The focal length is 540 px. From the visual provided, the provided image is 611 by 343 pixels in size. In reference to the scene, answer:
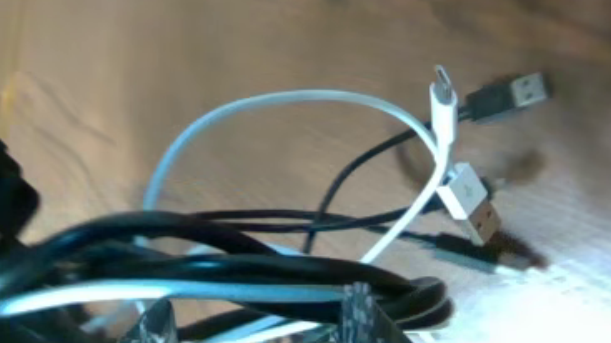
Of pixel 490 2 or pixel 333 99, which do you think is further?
pixel 333 99

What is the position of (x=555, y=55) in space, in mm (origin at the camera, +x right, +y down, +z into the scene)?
(105, -50, 241)

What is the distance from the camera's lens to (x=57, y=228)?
668 millimetres

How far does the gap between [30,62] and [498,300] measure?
754mm

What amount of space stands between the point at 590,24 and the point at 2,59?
33.36 inches

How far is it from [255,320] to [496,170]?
0.170 m

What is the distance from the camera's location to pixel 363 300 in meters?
0.092

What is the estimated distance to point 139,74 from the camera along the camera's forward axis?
0.515 meters

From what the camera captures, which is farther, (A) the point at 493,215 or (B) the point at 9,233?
(A) the point at 493,215

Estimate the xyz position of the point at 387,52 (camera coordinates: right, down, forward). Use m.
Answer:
(0.044, -0.066, 0.304)

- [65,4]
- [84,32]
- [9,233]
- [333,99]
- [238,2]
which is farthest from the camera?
[65,4]

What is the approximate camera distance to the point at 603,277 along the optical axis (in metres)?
0.227

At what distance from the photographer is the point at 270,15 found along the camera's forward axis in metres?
0.375

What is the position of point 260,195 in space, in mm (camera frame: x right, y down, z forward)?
(-32, 17, 378)

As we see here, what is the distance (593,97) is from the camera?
0.756 ft

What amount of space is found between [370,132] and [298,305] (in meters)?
0.203

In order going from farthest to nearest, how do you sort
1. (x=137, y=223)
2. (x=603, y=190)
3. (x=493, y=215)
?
(x=493, y=215), (x=603, y=190), (x=137, y=223)

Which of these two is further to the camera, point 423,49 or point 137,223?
point 423,49

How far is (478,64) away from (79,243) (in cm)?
21.1

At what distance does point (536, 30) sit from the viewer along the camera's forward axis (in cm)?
24.6

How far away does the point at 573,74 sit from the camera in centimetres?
23.5

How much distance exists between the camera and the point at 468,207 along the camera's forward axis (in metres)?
0.244

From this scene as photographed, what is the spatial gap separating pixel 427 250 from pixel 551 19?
0.122m
